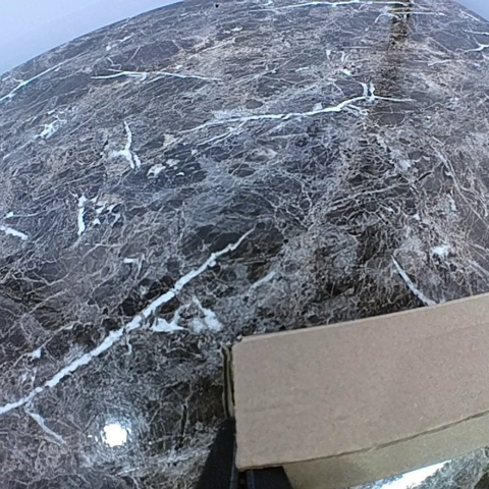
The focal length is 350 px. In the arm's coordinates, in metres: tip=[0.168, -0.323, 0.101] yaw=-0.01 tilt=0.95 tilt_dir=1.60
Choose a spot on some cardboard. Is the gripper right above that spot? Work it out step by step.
Cardboard: pixel (346, 404)
Spot straight below the gripper: (252, 431)
Error right in the picture ~ 0.027 m
Error up in the picture ~ 0.004 m
Picture right, in the arm's axes = (cos(yaw), sin(yaw)) = (cos(-0.01), sin(-0.01)) = (1.000, -0.010)
Picture up, in the arm's axes = (-sin(yaw), cos(yaw)) = (0.010, 1.000)
Move = error right * picture right + error up * picture up = 0.027 * (1.000, -0.010) + 0.004 * (0.010, 1.000) = (0.027, 0.004) m
New position = tip + move = (0.168, -0.323) + (0.027, 0.004) = (0.195, -0.319) m
Length of the move = sqrt(0.027**2 + 0.004**2) = 0.027 m
Lined up (within 0.02 m)? 0.027 >= 0.02, so no
